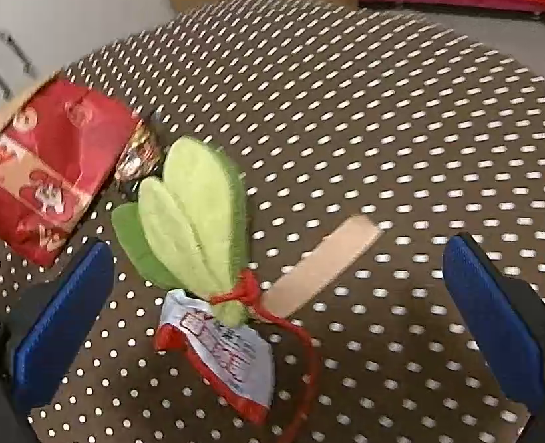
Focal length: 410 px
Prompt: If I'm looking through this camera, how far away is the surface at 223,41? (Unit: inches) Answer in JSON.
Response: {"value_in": 10.8}

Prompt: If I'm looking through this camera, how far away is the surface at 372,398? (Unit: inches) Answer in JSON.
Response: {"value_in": 6.1}

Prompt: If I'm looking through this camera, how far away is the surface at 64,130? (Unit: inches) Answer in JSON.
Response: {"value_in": 8.9}

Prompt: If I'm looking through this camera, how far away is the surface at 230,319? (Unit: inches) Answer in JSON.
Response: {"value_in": 6.6}

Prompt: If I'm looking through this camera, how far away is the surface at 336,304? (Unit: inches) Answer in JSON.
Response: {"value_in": 7.0}

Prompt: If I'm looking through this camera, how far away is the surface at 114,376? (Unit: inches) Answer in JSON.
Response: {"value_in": 7.2}

